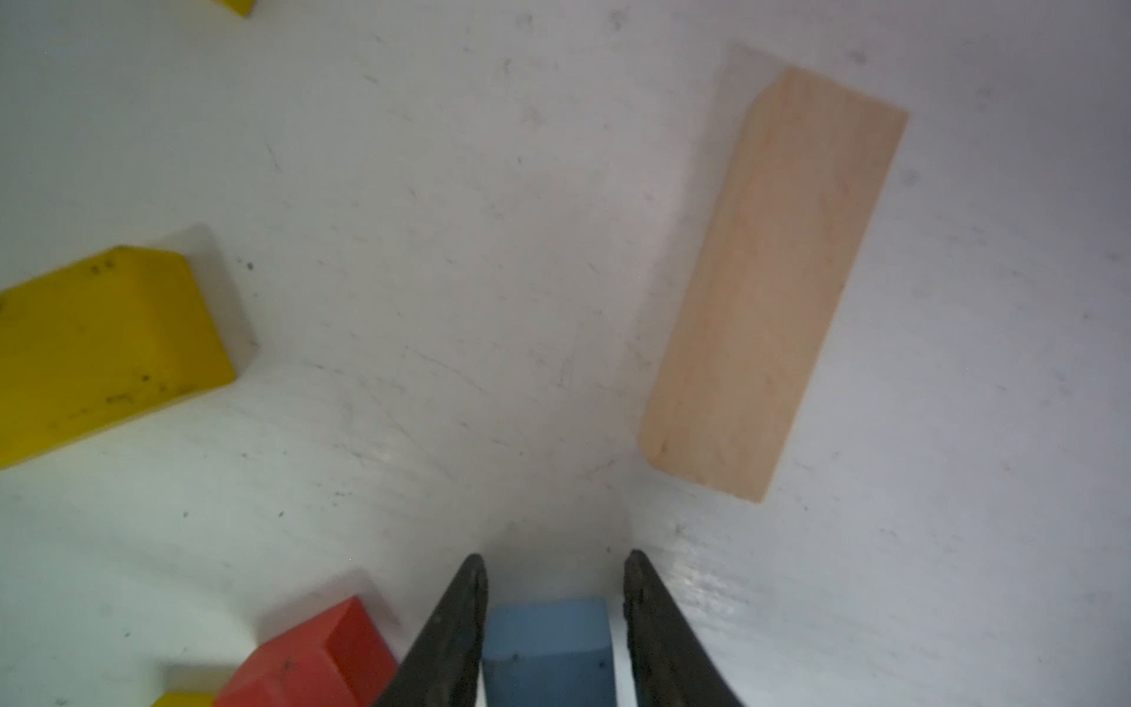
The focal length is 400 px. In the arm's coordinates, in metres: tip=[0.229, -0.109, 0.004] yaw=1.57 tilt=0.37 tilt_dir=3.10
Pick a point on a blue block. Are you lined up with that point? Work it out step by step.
Blue block: at (548, 644)
Going straight down, the gripper lands at: (559, 572)
Error right in the picture: about -0.002 m
Error up in the picture: about -0.006 m
Picture right, in the arm's axes = (cos(yaw), sin(yaw)) = (cos(1.57), sin(1.57)) = (0.001, 1.000)
Picture up, in the arm's axes = (-sin(yaw), cos(yaw)) = (-1.000, 0.001)
Move = error right * picture right + error up * picture up = -0.002 * (0.001, 1.000) + (-0.006) * (-1.000, 0.001) = (0.006, -0.002) m
Target = tip + move = (0.229, -0.109) + (0.006, -0.002) = (0.235, -0.111) m
Distance to move = sqrt(0.006^2 + (-0.002)^2) = 0.006 m
Lined up (within 0.02 m)? 0.006 < 0.02, so yes
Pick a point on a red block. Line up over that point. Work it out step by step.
Red block: at (327, 664)
Going straight down, the gripper lands at: (559, 572)
Error right in the picture: about -0.049 m
Error up in the picture: about -0.011 m
Picture right, in the arm's axes = (cos(yaw), sin(yaw)) = (cos(1.57), sin(1.57)) = (0.001, 1.000)
Picture up, in the arm's axes = (-sin(yaw), cos(yaw)) = (-1.000, 0.001)
Move = error right * picture right + error up * picture up = -0.049 * (0.001, 1.000) + (-0.011) * (-1.000, 0.001) = (0.011, -0.049) m
Target = tip + move = (0.229, -0.109) + (0.011, -0.049) = (0.240, -0.158) m
Distance to move = sqrt(0.011^2 + (-0.049)^2) = 0.050 m
Lined up before moving (within 0.02 m)? 0.050 >= 0.02, so no
